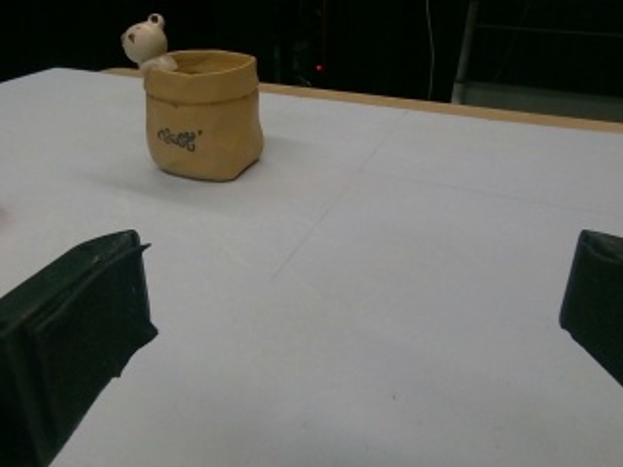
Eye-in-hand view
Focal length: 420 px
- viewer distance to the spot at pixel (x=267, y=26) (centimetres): 154.6
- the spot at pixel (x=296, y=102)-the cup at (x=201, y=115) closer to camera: cup at (x=201, y=115)
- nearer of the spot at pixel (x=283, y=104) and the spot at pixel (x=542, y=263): spot at pixel (x=542, y=263)
